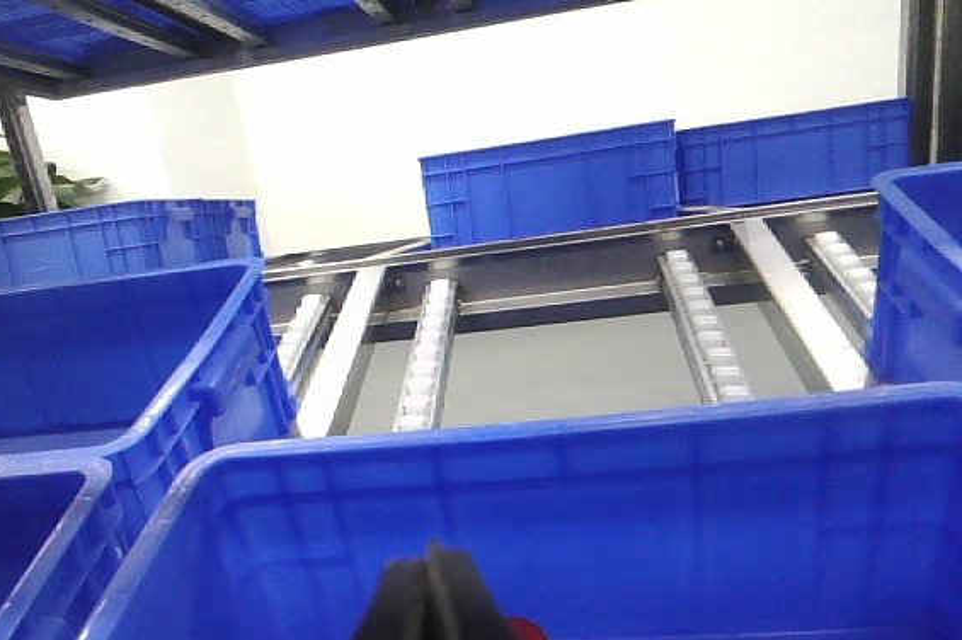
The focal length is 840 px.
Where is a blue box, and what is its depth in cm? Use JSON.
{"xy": [131, 237], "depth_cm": 154.8}
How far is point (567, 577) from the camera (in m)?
0.500
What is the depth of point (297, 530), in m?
0.506
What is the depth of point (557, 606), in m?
0.513
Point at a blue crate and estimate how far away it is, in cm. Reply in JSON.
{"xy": [605, 177], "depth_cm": 144.4}
